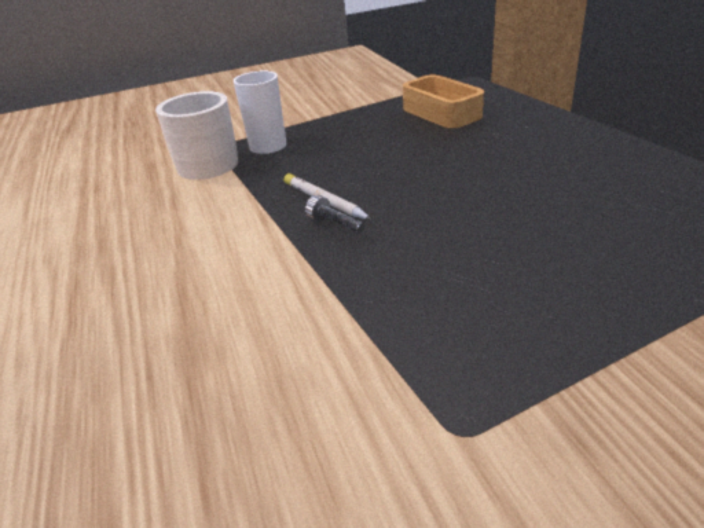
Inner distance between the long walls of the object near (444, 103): 4 cm
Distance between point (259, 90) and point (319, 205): 15 cm
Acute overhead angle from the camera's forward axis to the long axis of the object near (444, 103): 30 degrees
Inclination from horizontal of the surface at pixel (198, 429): 0 degrees
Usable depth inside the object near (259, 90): 6 cm
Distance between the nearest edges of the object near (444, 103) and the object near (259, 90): 13 cm
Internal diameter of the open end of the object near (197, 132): 5 cm
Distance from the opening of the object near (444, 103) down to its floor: 2 cm
